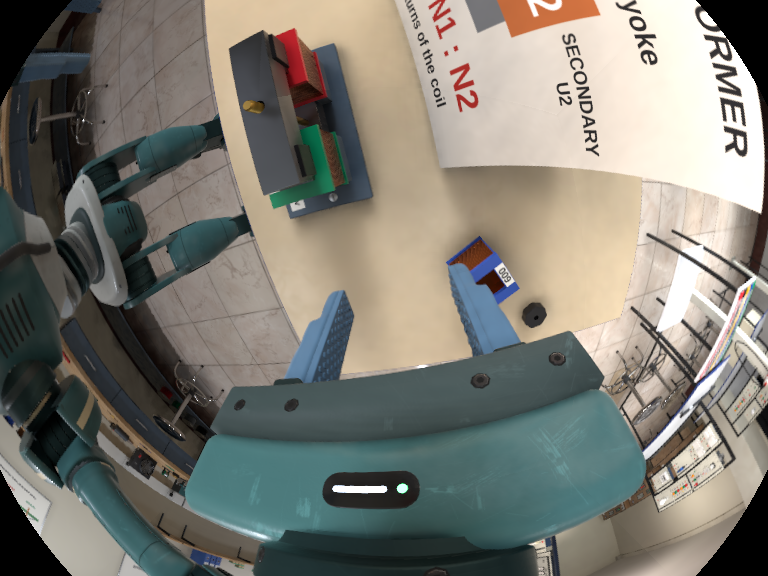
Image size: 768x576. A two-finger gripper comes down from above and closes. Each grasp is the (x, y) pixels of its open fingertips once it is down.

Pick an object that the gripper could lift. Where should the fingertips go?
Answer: [[516, 323], [545, 299]]

